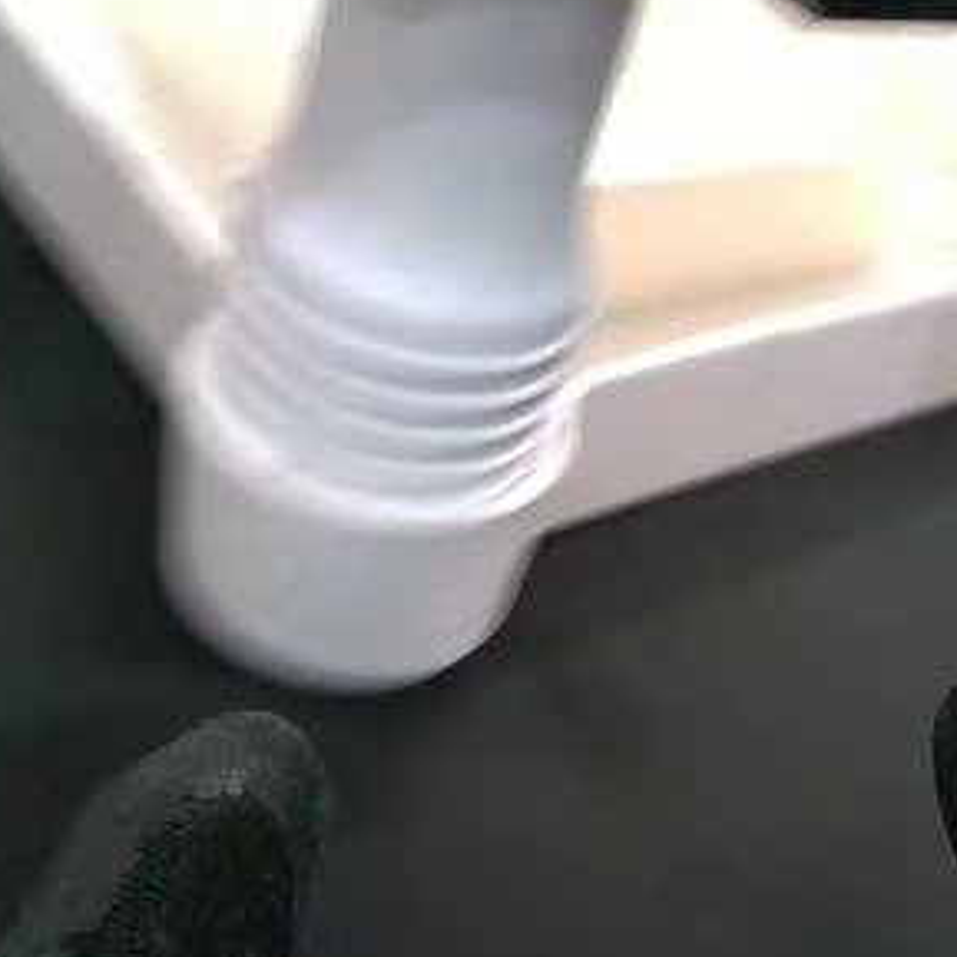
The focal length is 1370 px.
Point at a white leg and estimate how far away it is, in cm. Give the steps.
Position in the image: (372, 408)
Endpoints: (237, 240), (585, 324)
Size in pixels = √((585 - 237)² + (324 - 240)²) = 358 px
Real size ≈ 4.7 cm
Distance from the camera = focal length × real size / size in pixels = 1370 × 4.7 / 358 = 18.0 cm
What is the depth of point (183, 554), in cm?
20.6
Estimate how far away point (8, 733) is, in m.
0.190
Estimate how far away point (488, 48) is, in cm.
15.3
